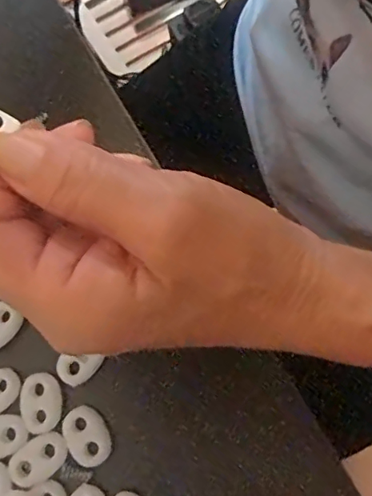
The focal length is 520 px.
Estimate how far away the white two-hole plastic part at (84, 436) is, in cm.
19.6
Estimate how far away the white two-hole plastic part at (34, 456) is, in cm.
19.4
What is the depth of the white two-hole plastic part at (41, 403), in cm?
19.9
